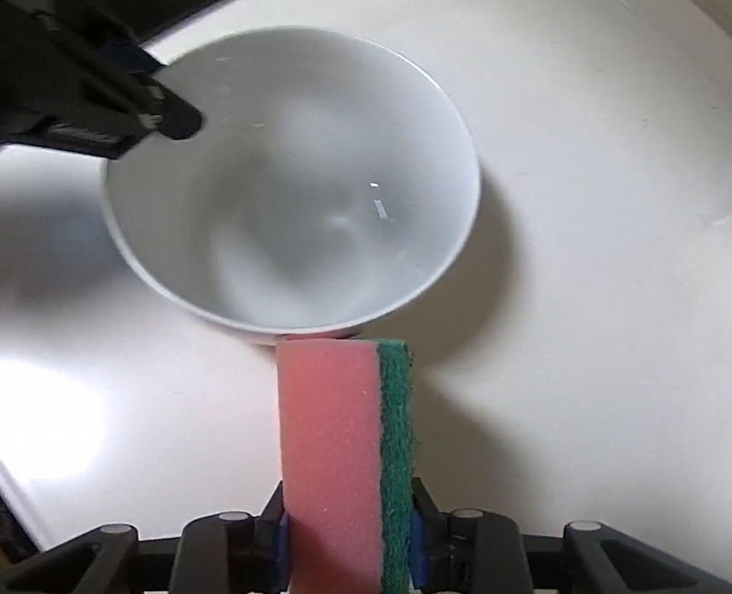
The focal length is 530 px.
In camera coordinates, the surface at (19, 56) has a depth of 11 centimeters.
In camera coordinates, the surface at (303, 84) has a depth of 26 centimeters.
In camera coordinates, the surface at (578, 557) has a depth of 7 centimeters.
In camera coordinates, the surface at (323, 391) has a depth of 11 centimeters.
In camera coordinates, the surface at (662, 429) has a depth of 27 centimeters.
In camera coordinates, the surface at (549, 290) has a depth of 29 centimeters.
